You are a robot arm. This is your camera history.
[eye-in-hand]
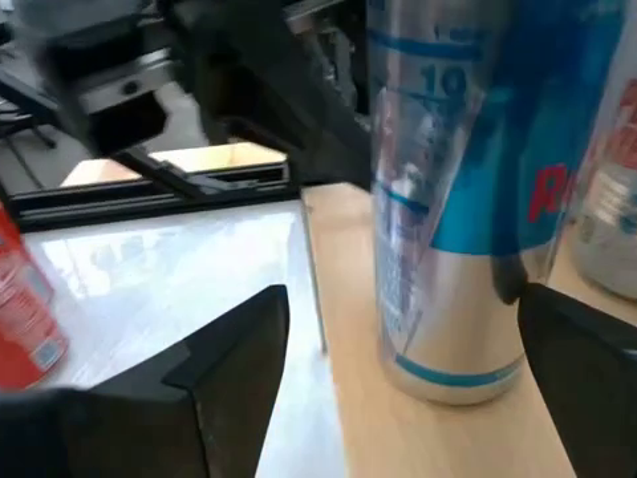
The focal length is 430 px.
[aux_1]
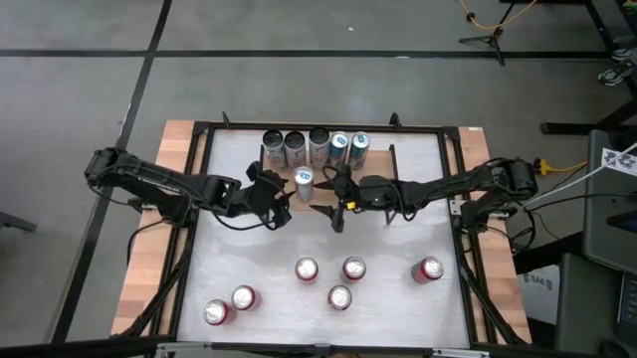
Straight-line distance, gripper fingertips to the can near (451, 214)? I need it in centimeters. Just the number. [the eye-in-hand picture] 2.9
